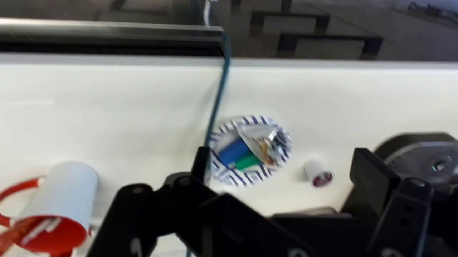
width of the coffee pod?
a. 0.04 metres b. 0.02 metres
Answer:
a
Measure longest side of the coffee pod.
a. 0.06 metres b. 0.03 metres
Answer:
a
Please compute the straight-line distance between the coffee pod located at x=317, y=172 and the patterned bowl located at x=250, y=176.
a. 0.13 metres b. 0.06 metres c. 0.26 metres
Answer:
a
